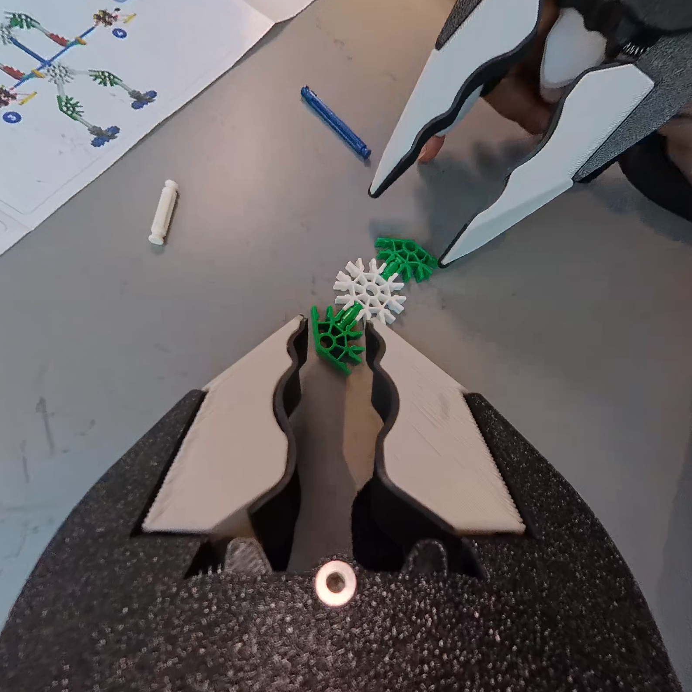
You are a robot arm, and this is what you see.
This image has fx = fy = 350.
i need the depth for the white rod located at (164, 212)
0.167 m.
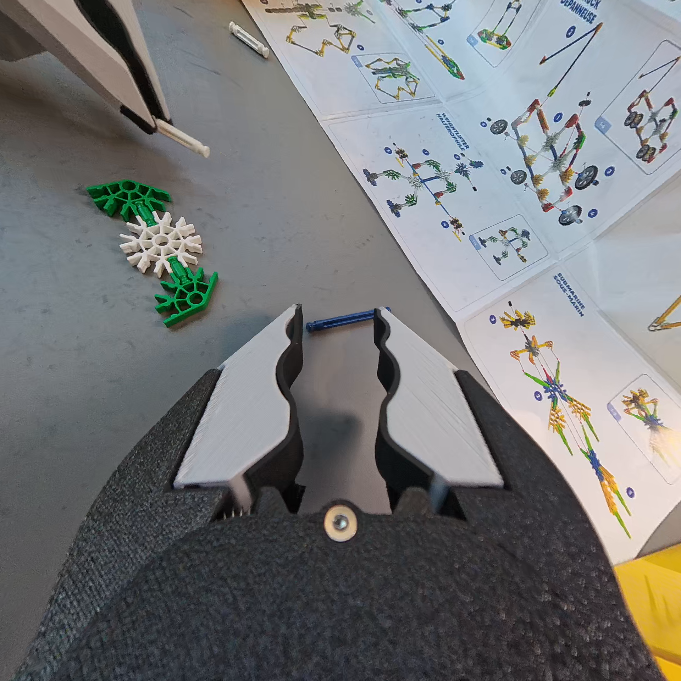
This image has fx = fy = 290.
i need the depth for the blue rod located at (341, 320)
0.172 m.
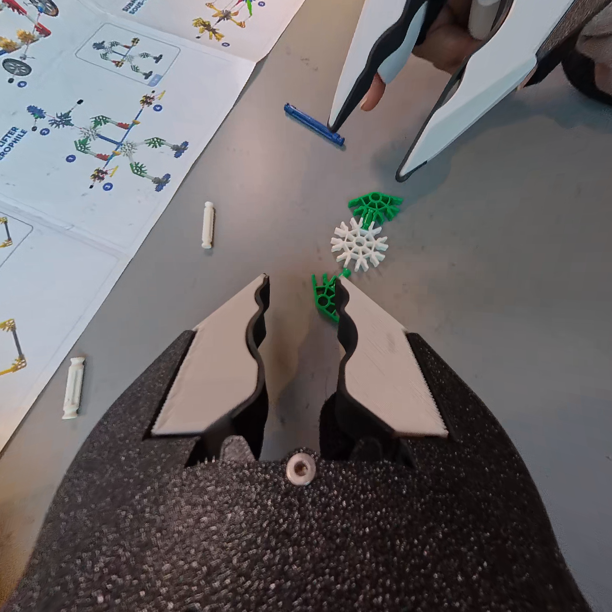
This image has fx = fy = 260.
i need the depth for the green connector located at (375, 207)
0.181 m.
